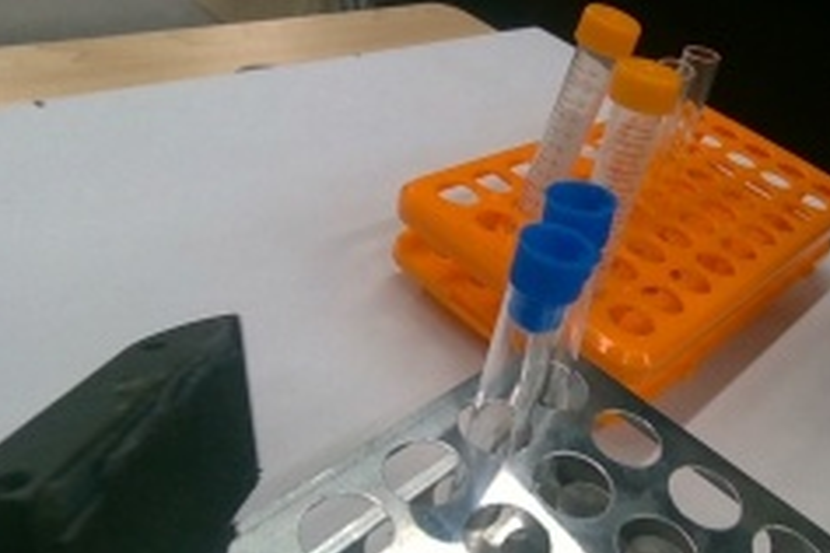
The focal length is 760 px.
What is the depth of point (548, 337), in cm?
16.4
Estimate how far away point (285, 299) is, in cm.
30.3
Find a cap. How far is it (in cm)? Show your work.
Position in the image: (551, 253)
Opposite edges: (536, 329), (562, 227)
Apparent span = sqrt((562 - 536)^2 + (329 - 227)^2) = 105 px
True span: about 2.2 cm
Distance from the camera = focal length * true span / apparent span = 760 * 2.2 / 105 = 15.9 cm
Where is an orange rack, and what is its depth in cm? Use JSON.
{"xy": [737, 215], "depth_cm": 35.8}
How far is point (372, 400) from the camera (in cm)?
27.5
